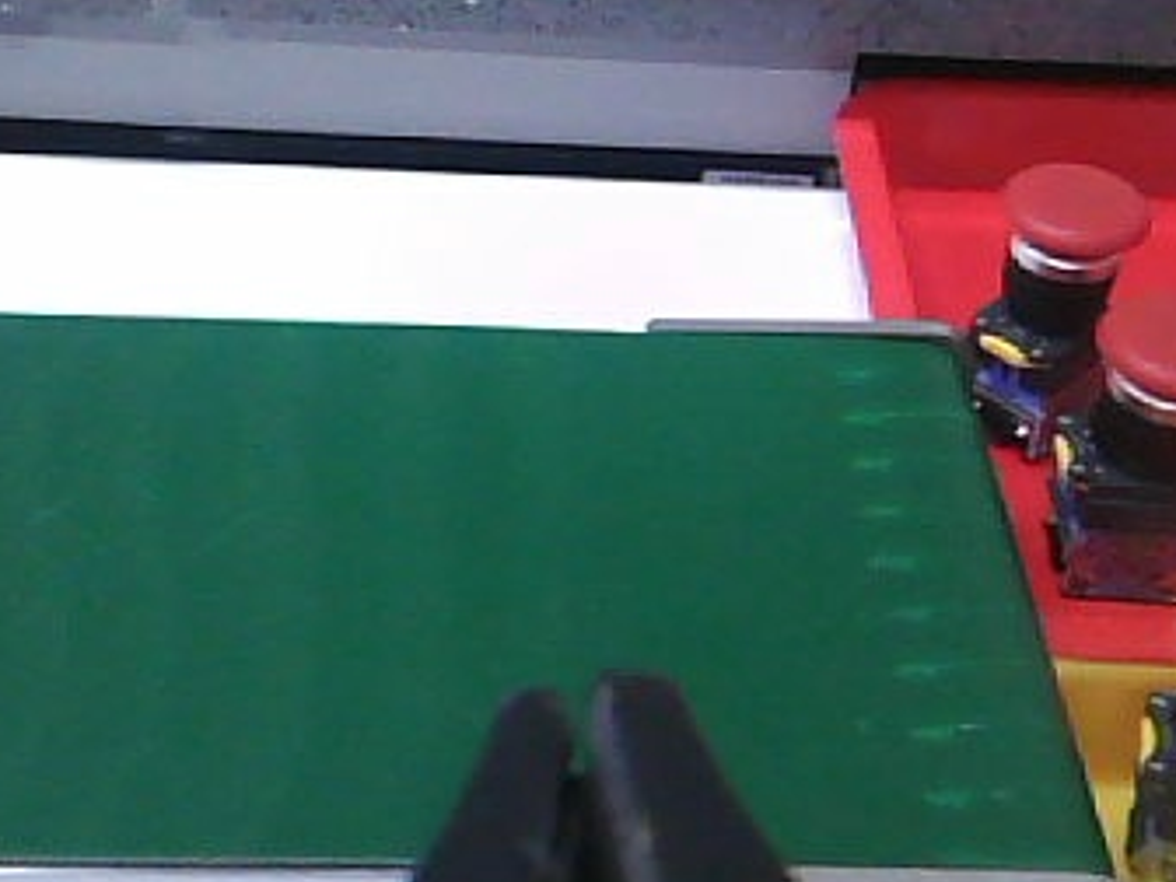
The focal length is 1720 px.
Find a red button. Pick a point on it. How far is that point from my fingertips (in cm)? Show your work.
Where the fingertips would meet: pixel (617, 820), depth ≈ 11.7 cm
Red button: pixel (1079, 211), depth ≈ 44.6 cm
Ahead = object depth - fingertip depth = 44.6 - 11.7 = 32.9 cm
Right of the fingertips ≈ 12.8 cm
Down from the fingertips ≈ -6.7 cm
Straight-line distance = sqrt(ahead^2 + right^2 + down^2) = sqrt(32.9^2 + 12.8^2 + (-6.7)^2) = 35.9 cm
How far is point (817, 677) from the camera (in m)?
0.333
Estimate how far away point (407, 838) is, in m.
0.301
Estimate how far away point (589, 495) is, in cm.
37.0
